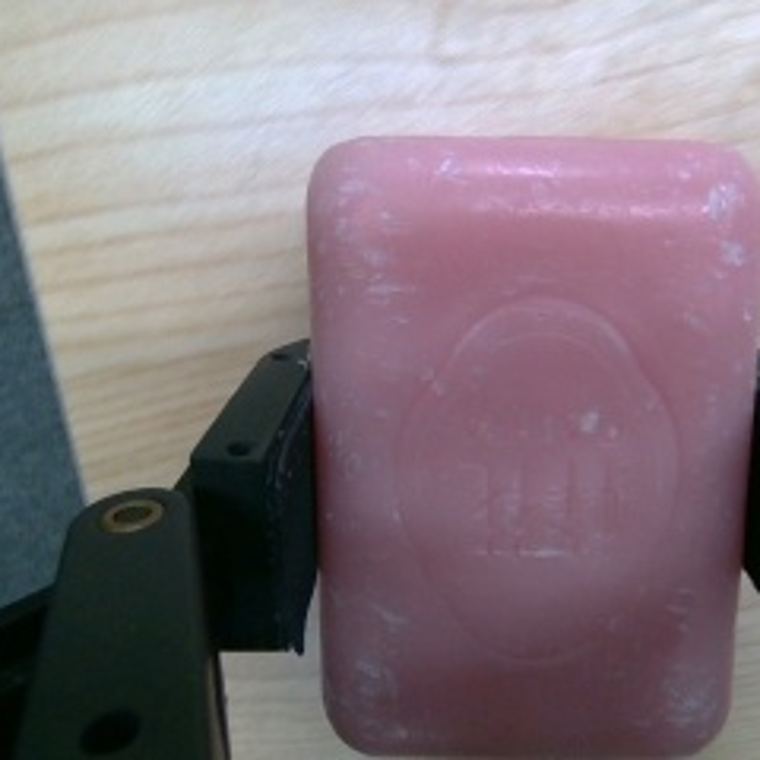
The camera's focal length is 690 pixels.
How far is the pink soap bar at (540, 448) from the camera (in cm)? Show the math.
Real size ≈ 5.2 cm
Endpoints: (318, 448), (745, 448)
Apparent size = 745 − 318 = 427 px
Depth = focal length × real size ÷ apparent size = 690 × 5.2 ÷ 427 = 8.4 cm
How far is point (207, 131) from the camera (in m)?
0.109
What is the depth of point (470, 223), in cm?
7.6
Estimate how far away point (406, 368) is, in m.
0.079
